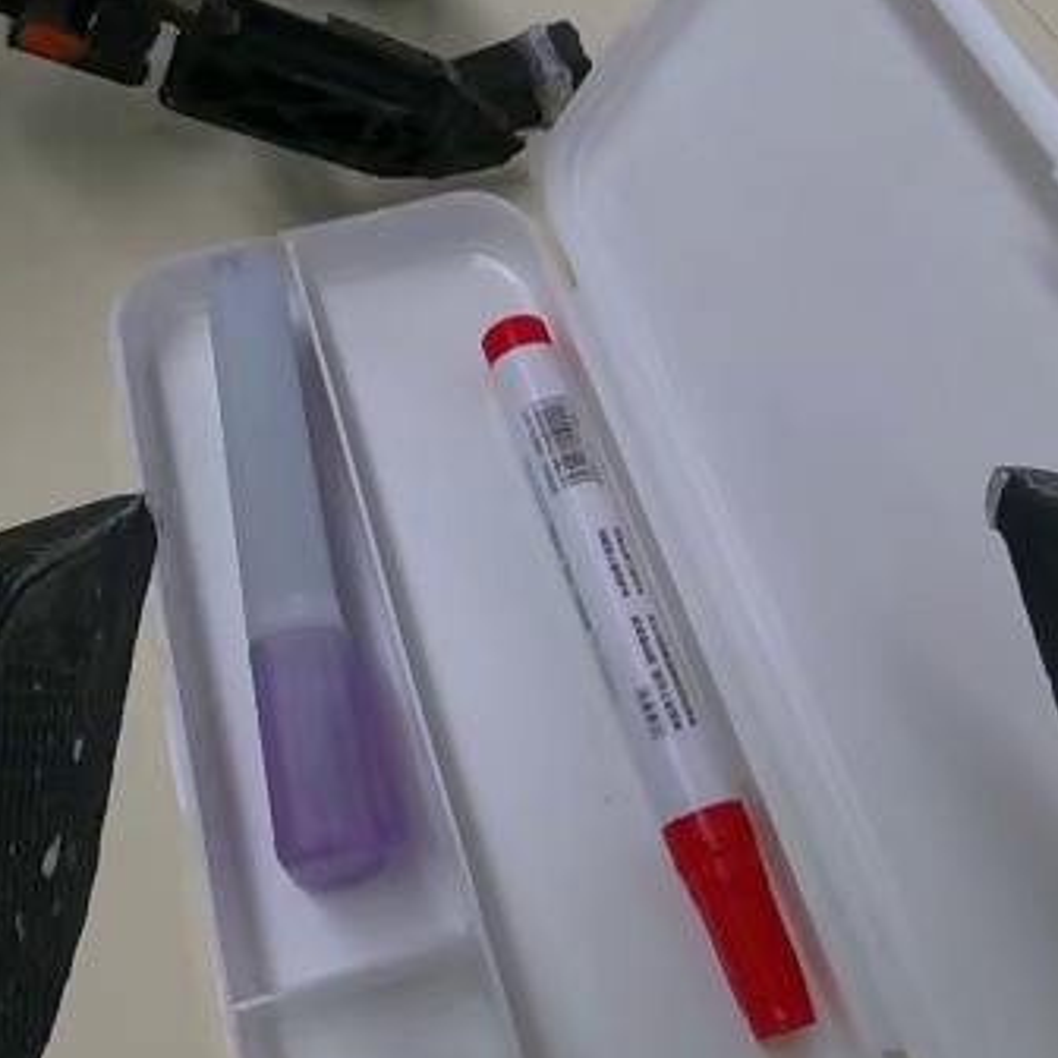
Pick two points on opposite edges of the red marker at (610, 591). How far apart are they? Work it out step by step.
Real size ≈ 13.1 cm
Edge pixels: (501, 322), (789, 1031)
Size in pixels = √((789 − 501)² + (1031 − 322)²) = 765 px
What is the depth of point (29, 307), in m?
0.258
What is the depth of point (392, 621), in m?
0.220
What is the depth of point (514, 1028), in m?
0.188
